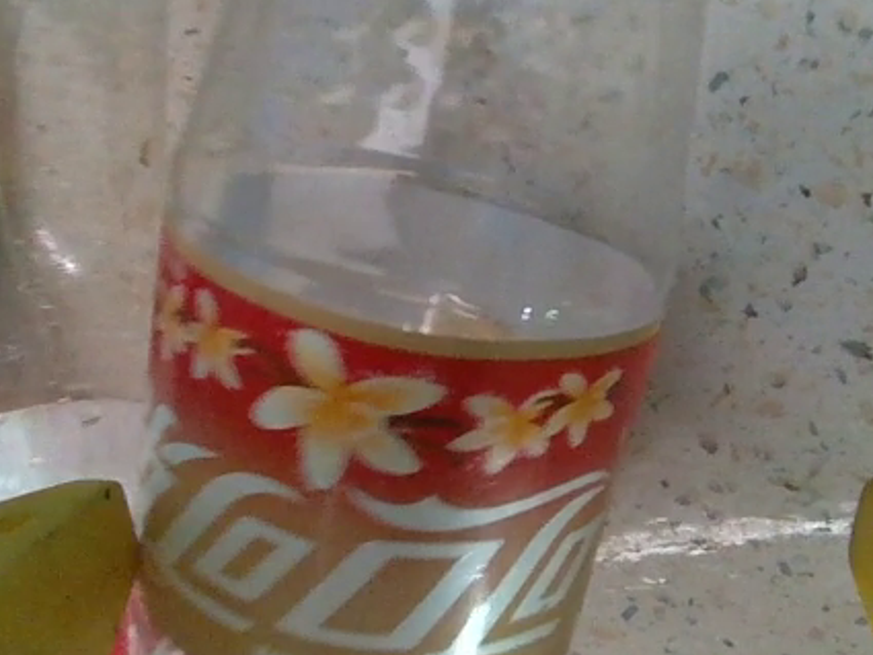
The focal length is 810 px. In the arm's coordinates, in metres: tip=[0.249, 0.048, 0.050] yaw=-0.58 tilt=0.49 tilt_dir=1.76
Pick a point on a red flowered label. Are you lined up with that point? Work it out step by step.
Red flowered label: at (415, 502)
Spot straight below the gripper: (491, 520)
Offset right in the image ~ -0.004 m
Offset up in the image ~ 0.008 m
Image right, in the arm's axes = (cos(yaw), sin(yaw)) = (cos(-0.58), sin(-0.58)) = (0.836, -0.548)
Image up, in the arm's axes = (-sin(yaw), cos(yaw)) = (0.548, 0.836)
Move = offset right * image right + offset up * image up = -0.004 * (0.836, -0.548) + 0.008 * (0.548, 0.836) = (0.001, 0.009) m
Goal = tip + move = (0.249, 0.048) + (0.001, 0.009) = (0.250, 0.057) m
Distance to move = sqrt(0.001**2 + 0.009**2) = 0.009 m
Lined up (within 0.02 m)? 0.009 < 0.02, so yes
